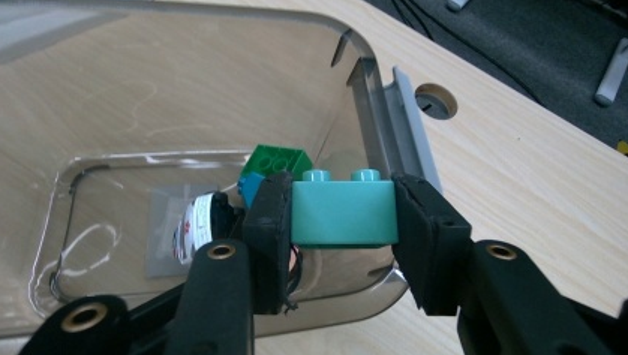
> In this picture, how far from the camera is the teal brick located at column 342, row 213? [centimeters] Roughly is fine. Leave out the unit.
9
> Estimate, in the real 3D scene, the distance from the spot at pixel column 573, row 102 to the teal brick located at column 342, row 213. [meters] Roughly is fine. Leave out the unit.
1.71
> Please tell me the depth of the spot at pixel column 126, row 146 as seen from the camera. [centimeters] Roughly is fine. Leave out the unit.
27
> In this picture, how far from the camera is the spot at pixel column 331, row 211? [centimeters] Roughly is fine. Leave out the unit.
9
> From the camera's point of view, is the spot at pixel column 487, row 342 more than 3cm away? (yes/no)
yes
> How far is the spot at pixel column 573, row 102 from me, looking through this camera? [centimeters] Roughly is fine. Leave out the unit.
137
